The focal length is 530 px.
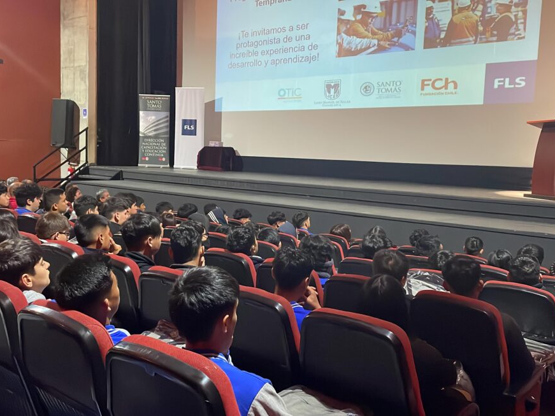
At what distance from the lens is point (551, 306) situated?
2.33 m

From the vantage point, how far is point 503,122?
7.23m

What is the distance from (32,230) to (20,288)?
7.02ft

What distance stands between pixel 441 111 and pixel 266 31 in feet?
11.6

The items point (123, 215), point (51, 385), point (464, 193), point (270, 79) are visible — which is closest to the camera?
point (51, 385)

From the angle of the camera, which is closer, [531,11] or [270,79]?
[531,11]

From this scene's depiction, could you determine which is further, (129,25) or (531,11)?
(129,25)

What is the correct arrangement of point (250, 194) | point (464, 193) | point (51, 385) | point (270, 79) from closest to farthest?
point (51, 385) → point (464, 193) → point (250, 194) → point (270, 79)

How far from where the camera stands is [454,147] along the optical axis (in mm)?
7672

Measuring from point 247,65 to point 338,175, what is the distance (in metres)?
2.75

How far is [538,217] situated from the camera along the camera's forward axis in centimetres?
570

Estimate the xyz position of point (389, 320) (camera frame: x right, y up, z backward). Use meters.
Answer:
(0.40, -0.41, -1.91)

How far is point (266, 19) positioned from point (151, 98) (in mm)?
2839

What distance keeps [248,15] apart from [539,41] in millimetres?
4977

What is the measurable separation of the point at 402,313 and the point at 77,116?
1031 cm

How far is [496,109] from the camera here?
7.26 m

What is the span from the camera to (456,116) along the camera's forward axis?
759 cm

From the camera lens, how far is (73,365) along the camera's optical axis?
4.41ft

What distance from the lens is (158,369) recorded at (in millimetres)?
1073

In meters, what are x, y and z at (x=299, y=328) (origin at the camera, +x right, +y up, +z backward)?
(0.08, -0.43, -1.88)

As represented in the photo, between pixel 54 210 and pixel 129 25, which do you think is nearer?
pixel 54 210

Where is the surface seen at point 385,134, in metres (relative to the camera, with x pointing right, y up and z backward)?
(1.69, 1.16, -8.29)

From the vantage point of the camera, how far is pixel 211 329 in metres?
1.40
